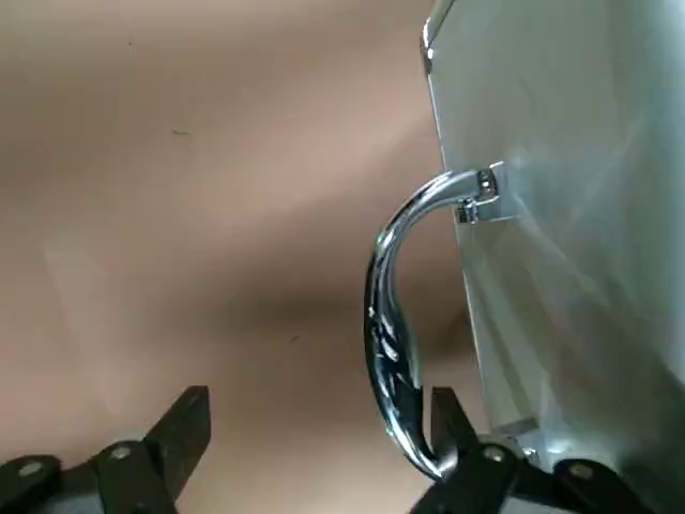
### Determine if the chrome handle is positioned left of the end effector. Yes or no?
No

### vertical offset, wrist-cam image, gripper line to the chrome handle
1.3 cm up

